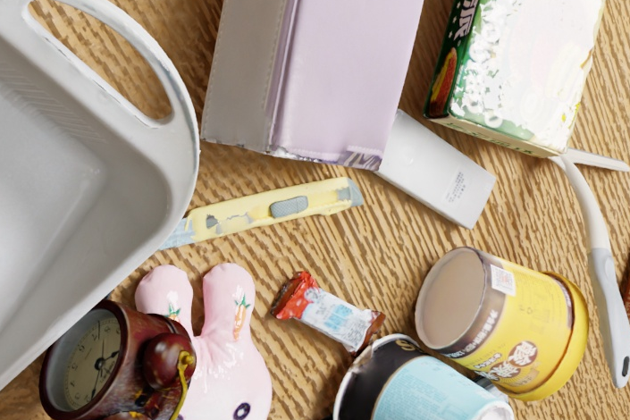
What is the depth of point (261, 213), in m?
0.614
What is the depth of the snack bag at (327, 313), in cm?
66.4
